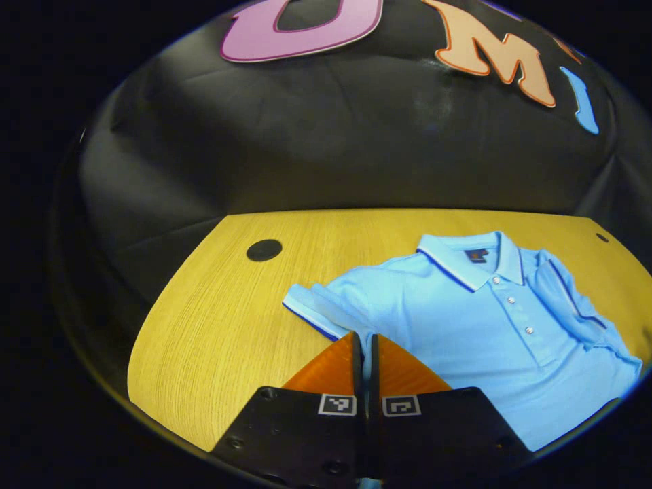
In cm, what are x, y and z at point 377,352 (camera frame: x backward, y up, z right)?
(-11.0, -7.2, 2.7)

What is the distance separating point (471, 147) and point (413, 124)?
11.7 cm

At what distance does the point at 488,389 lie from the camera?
96 millimetres

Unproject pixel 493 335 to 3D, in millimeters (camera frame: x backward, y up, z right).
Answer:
(-140, -98, 150)

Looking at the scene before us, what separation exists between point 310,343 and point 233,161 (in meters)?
0.35

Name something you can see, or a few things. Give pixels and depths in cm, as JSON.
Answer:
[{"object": "shirt", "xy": [477, 320], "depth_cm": 16.0}, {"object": "table", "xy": [219, 320], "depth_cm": 19.8}]

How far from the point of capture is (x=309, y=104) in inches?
10.72

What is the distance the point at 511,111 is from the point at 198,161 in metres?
0.60

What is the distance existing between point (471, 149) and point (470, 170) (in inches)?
1.87

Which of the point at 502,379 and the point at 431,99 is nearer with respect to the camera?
the point at 502,379

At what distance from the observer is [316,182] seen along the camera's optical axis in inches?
14.33

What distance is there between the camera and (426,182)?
0.34 metres

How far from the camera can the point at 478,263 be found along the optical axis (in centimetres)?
23.1

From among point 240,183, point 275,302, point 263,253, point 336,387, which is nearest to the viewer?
point 336,387

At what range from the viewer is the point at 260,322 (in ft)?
0.64

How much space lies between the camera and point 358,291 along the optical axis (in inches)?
8.20

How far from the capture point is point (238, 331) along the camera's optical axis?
186mm

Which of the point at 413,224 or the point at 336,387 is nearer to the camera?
the point at 336,387
